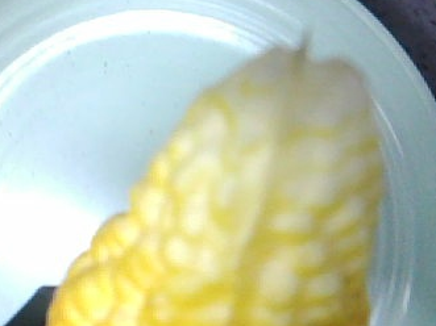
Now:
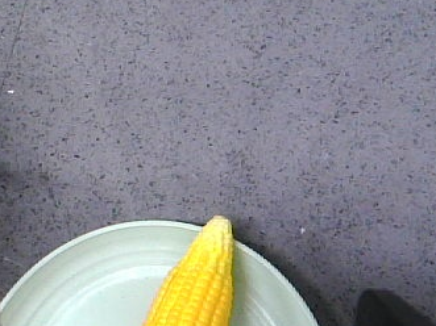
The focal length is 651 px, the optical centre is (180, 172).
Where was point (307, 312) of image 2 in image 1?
[411, 99]
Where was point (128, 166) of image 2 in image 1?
out of view
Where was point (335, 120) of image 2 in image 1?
out of view
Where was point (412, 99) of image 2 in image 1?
out of view
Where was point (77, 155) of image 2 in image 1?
out of view
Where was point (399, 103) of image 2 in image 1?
out of view
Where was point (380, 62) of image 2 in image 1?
out of view
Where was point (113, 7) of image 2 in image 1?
out of view
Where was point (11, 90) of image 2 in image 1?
out of view
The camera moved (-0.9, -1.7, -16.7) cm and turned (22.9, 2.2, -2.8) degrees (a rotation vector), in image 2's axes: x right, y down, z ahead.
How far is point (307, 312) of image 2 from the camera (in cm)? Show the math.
Same point in image 1: (411, 99)
Lens distortion: small
With the camera's turn undone = (411, 99) rotated by (-22.9, -2.2, 2.8) degrees = (388, 375)
Shift in x = 388 - 307 = 81 px
Pixels from centre = 388 - 180 = 208 px
Depth = (focal length * move right - pixels from centre * move ahead) / shift = (651 * (-0.9) - 208 * (-16.7)) / 81 = (-585.9 - (-3473.6)) / 81 = 2887.7 / 81 = 35.7 cm
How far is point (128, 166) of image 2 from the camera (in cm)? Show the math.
Same point in image 1: out of view, so can't triangulate
Depth by eye ≈ 41.6 cm
